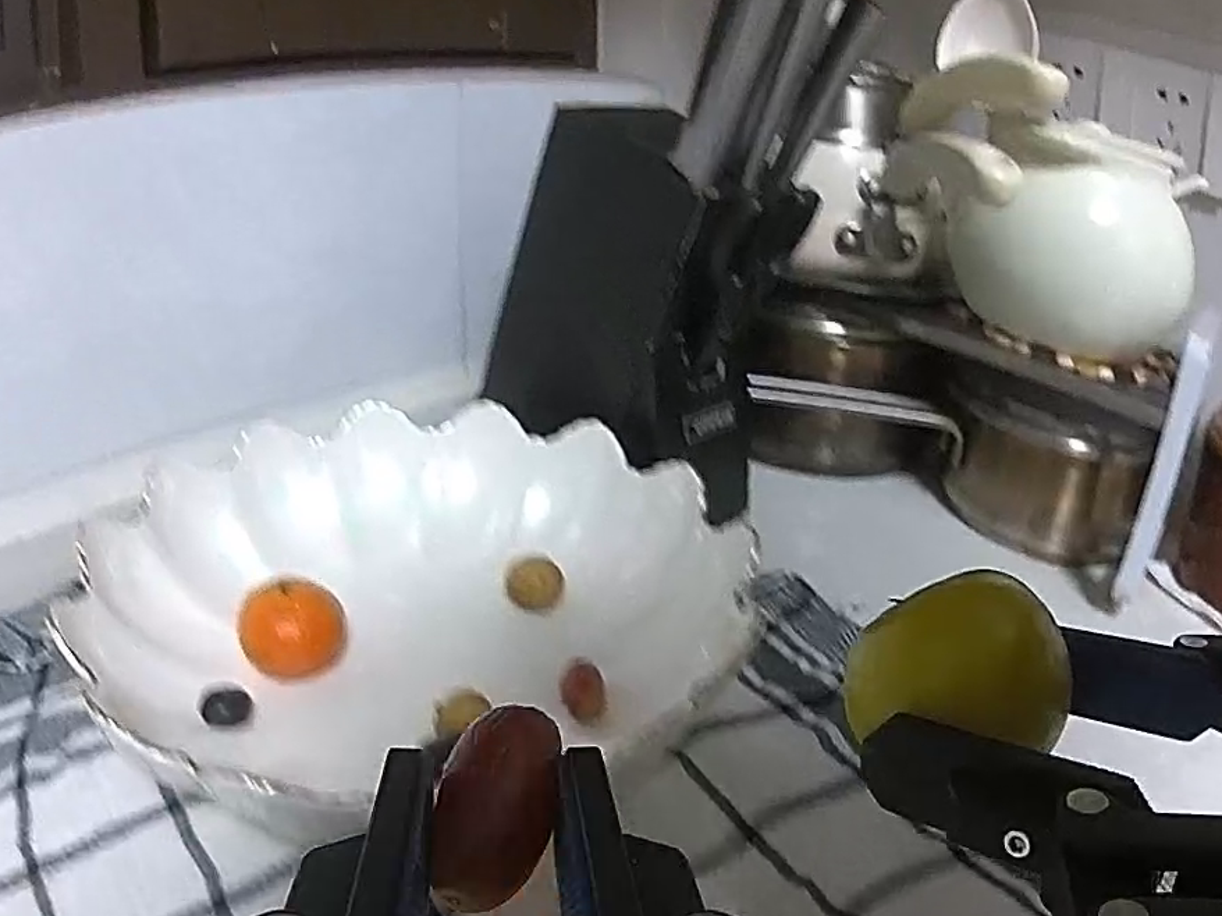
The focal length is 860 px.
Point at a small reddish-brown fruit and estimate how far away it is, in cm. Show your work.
Location: (497, 799)
Edges: (490, 910), (499, 707)
Apparent size = √((499 − 490)² + (910 − 707)²) = 203 px
Actual size ≈ 2.9 cm
Distance from the camera = focal length × actual size ÷ apparent size = 860 × 2.9 ÷ 203 = 12.3 cm
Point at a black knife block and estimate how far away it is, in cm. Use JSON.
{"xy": [621, 327], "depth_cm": 41.5}
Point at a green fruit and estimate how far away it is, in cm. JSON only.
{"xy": [969, 654], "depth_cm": 13.6}
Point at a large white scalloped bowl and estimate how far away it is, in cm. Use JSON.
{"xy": [404, 517], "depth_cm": 45.1}
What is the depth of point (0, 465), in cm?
39.7
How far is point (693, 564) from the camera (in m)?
0.366
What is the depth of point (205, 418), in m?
0.465
